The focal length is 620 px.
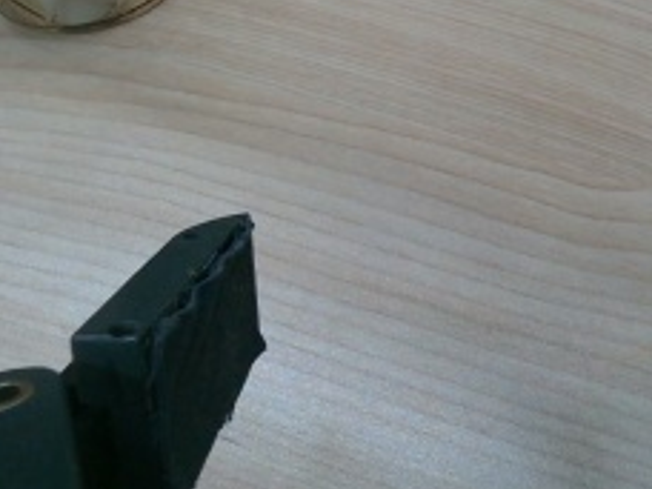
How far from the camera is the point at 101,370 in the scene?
2.72 inches

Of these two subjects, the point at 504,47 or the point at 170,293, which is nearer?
the point at 170,293

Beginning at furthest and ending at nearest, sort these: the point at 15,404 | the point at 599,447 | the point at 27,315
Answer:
the point at 27,315
the point at 599,447
the point at 15,404

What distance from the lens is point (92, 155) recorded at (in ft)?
0.620

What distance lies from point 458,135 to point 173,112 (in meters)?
0.086

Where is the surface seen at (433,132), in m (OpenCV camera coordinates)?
(0.031, -0.032, 0.177)

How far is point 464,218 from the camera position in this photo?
0.161 metres

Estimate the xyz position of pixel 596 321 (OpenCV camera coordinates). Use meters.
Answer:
(0.064, 0.019, 0.142)

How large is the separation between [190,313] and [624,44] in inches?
6.73

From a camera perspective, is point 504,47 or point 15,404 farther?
point 504,47

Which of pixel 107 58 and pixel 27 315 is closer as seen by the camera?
pixel 27 315

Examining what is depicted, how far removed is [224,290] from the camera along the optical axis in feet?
0.282

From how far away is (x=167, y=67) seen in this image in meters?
0.204

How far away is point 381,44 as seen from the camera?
0.198 m

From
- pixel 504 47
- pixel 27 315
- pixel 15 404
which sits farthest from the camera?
pixel 504 47

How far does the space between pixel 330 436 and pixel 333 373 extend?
14 mm

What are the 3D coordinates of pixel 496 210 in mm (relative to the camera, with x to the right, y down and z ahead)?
(45, -9, 161)

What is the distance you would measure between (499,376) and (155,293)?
0.090 metres

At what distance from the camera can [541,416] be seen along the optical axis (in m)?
0.134

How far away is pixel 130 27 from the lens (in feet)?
0.708

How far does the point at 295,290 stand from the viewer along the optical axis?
6.22 inches

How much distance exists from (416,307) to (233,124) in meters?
0.080
